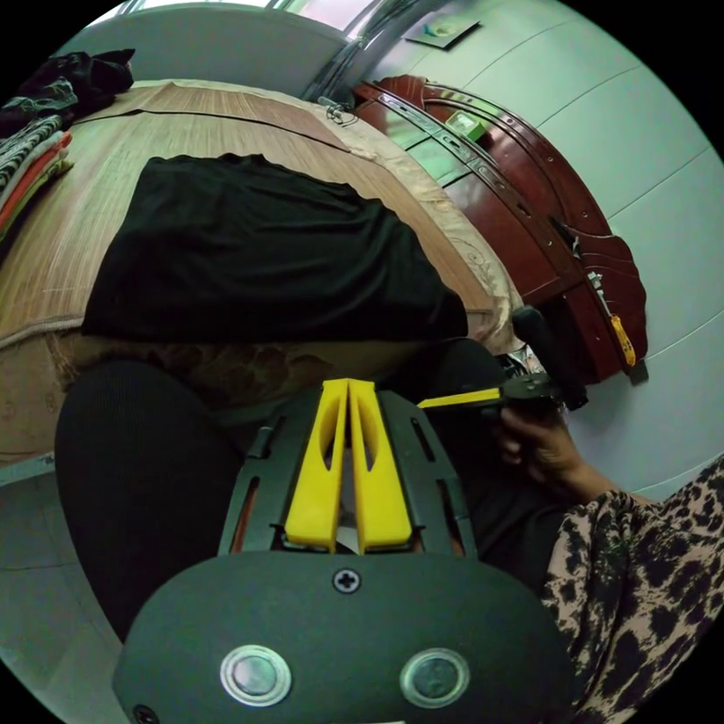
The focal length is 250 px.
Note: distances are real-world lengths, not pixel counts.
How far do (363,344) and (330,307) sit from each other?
0.289ft

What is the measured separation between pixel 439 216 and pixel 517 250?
1.150 ft

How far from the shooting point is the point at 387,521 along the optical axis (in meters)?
0.06

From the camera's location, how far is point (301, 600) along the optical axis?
0.119ft

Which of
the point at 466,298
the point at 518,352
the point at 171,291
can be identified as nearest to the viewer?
the point at 171,291

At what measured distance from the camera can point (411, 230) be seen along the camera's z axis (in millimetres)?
609

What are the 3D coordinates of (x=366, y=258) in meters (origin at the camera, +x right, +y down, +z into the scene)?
(0.009, -0.183, 0.420)

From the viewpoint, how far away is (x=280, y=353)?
0.31 metres

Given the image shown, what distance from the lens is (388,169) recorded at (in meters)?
0.98

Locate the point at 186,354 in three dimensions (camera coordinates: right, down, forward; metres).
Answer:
(-0.185, -0.013, 0.224)

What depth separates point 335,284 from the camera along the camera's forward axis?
0.34 metres

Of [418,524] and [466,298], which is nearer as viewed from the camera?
[418,524]

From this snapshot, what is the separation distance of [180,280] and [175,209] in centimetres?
13.2

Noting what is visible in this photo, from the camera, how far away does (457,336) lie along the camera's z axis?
52.4 cm

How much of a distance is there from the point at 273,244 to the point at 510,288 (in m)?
0.88

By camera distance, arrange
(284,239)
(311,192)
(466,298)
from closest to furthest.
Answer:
(284,239) < (311,192) < (466,298)

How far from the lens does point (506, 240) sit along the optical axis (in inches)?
35.20

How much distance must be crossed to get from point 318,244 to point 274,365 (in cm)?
20.8

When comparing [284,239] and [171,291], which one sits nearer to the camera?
[171,291]

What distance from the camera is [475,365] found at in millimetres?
444

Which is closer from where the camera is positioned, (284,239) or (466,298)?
(284,239)

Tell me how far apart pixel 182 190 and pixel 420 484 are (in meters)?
0.45

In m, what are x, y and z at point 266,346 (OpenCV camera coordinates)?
(-0.115, -0.021, 0.287)
